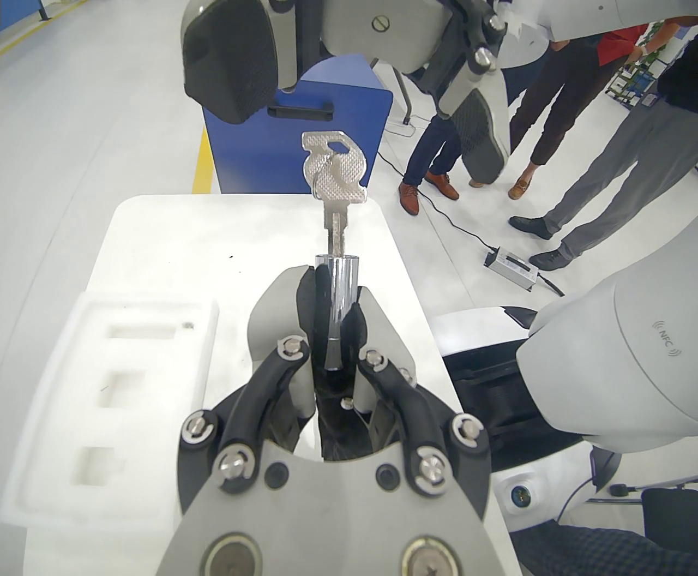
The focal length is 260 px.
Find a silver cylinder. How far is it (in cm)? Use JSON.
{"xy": [342, 269], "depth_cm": 10.4}
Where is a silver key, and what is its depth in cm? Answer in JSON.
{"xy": [333, 174], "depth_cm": 11.2}
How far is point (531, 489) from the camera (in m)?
0.574
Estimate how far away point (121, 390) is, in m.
0.329
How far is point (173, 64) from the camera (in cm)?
228.5
